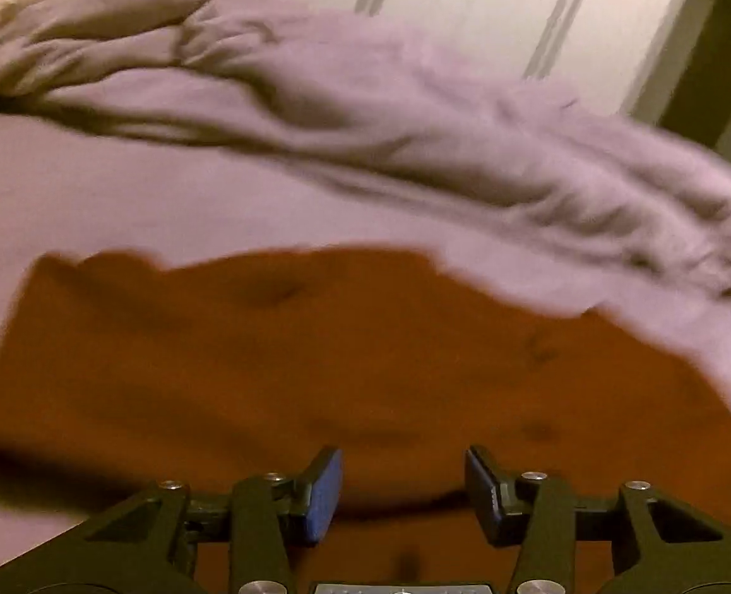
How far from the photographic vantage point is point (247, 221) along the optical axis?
1.312 ft

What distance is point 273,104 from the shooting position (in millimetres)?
514

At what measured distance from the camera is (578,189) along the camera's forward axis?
21.10 inches

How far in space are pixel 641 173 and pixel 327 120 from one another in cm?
48.5

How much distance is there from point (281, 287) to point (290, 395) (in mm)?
102

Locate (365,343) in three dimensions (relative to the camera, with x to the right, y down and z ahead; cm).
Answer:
(0.0, 2.8, 28.9)

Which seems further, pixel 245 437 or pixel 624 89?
pixel 624 89

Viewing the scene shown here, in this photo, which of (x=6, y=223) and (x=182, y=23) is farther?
(x=182, y=23)

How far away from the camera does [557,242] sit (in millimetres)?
541

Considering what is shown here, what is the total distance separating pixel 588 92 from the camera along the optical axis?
1878 millimetres

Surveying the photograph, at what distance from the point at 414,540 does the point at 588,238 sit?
1.620ft

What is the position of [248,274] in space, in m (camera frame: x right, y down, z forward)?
(-0.080, -0.016, 0.319)

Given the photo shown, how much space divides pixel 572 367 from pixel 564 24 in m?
2.03

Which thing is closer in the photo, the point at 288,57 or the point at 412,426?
the point at 412,426

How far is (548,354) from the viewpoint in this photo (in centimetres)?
33.6

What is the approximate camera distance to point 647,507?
77mm

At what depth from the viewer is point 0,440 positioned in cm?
15.8
